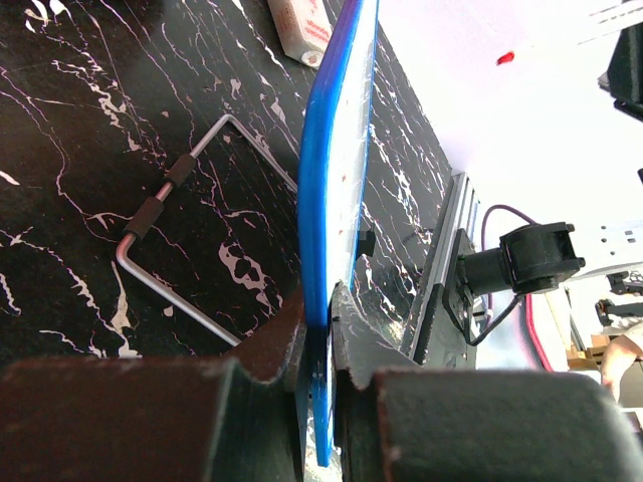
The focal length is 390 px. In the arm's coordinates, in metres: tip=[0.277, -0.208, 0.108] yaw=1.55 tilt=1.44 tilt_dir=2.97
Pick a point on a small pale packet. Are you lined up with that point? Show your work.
Small pale packet: at (302, 21)
Spot straight below the gripper: (173, 339)
Offset right in the picture ≈ 0.051 m
Offset up in the picture ≈ 0.312 m
Picture right, in the arm's axes = (cos(yaw), sin(yaw)) = (cos(1.55), sin(1.55)) = (0.021, 1.000)
Picture up, in the arm's axes = (-sin(yaw), cos(yaw)) = (-1.000, 0.021)
Move = offset right × picture right + offset up × picture up = 0.051 × (0.021, 1.000) + 0.312 × (-1.000, 0.021) = (-0.311, 0.058) m
Target = tip + move = (0.277, -0.208) + (-0.311, 0.058) = (-0.034, -0.150) m
Distance to move = √((-0.311)² + 0.058²) = 0.316 m
Lined up (within 0.02 m)? 0.316 ≥ 0.02, so no
